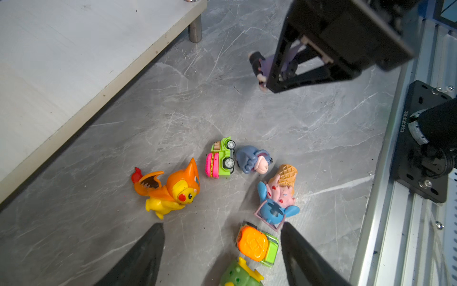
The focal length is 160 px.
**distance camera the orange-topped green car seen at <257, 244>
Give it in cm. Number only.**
16.2

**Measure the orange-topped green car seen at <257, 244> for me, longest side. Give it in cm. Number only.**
4.4

